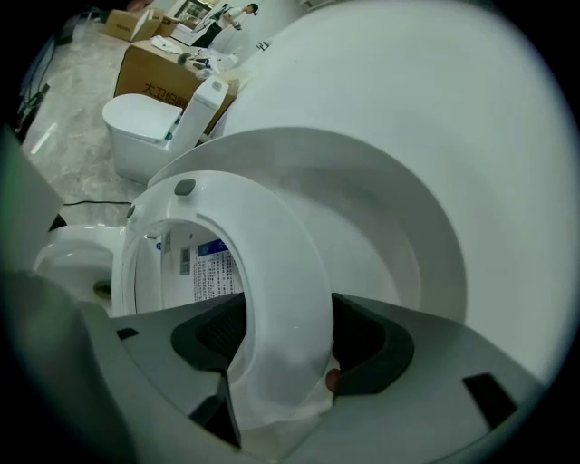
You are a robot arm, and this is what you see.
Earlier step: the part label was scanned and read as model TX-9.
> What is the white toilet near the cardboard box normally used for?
It is normally used as a bathroom fixture for disposing of human waste.
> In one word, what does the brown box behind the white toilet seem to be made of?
Cardboard
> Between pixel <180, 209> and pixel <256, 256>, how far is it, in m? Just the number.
0.080
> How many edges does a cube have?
A cube has twelve edges.
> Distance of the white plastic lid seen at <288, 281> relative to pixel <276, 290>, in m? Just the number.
0.009
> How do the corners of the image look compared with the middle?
The corners are dark, while the middle is much brighter.
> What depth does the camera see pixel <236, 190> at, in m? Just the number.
0.092
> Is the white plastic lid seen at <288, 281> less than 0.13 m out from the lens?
Yes.
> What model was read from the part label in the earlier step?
The model read from the label was TX-9.
